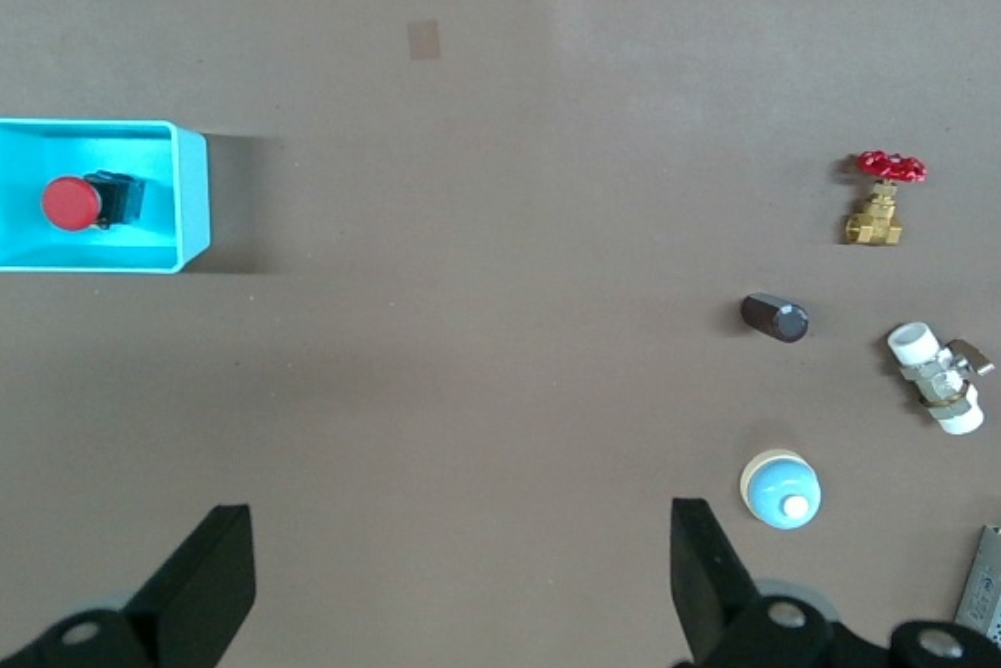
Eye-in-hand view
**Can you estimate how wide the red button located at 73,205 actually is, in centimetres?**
Around 4.0 cm across.

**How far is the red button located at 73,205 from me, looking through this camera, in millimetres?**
Around 490 mm.

